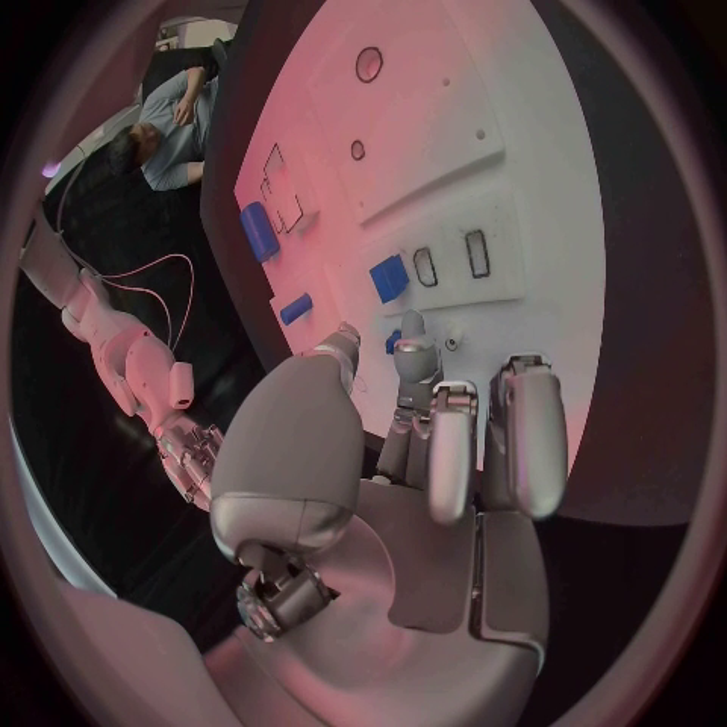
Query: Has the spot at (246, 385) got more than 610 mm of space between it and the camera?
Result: yes
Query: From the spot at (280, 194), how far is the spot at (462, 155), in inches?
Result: 6.8 in
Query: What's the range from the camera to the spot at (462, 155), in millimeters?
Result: 85 mm
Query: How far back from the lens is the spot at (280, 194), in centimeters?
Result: 17.4 cm
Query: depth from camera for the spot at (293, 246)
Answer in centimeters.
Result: 22.4 cm
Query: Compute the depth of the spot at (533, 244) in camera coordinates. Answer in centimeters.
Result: 8.9 cm
